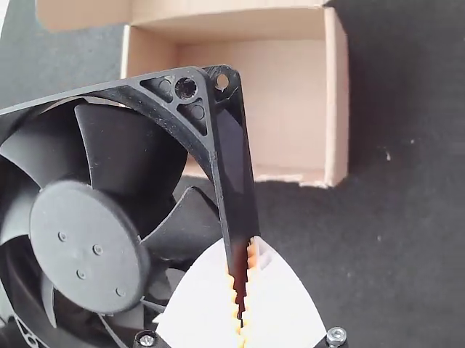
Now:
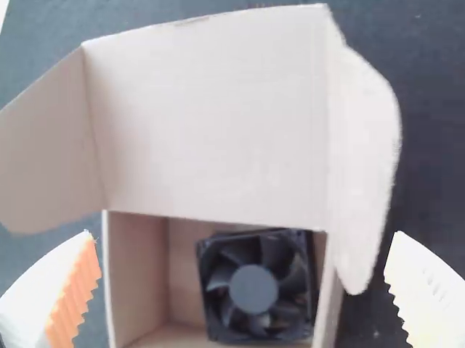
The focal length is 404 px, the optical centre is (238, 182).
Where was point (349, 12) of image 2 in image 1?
out of view
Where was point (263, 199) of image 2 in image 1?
out of view
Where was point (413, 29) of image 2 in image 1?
out of view
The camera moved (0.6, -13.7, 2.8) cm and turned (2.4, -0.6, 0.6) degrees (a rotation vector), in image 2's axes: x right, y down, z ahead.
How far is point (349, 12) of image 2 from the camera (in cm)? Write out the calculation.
In image 1: out of view, so can't triangulate
Depth ~ 29.6 cm
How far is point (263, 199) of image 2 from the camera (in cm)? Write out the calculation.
In image 1: out of view, so can't triangulate
Depth ~ 23.0 cm
